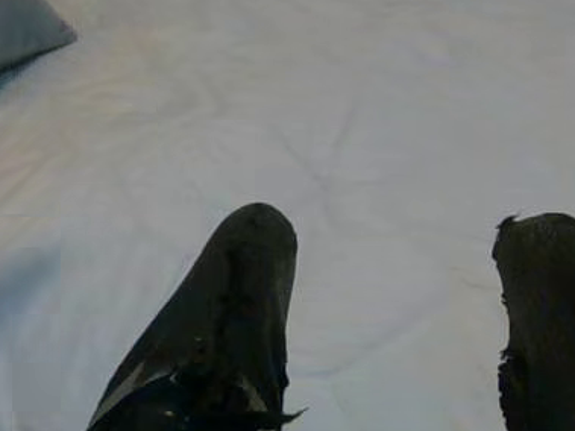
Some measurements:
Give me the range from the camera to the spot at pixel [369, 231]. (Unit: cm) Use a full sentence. The z-distance from the camera to the spot at pixel [369, 231] is 34.4 centimetres.
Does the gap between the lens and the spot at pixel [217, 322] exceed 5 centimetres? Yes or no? yes
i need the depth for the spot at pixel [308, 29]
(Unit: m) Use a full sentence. The spot at pixel [308, 29] sits 0.541 metres from the camera.
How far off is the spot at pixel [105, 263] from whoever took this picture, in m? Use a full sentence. The spot at pixel [105, 263] appears at a camera distance of 0.350 metres.
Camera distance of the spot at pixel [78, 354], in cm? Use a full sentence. Along the camera's viewing axis, the spot at pixel [78, 354] is 31.4 centimetres out.
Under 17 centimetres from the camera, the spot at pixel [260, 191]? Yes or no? no
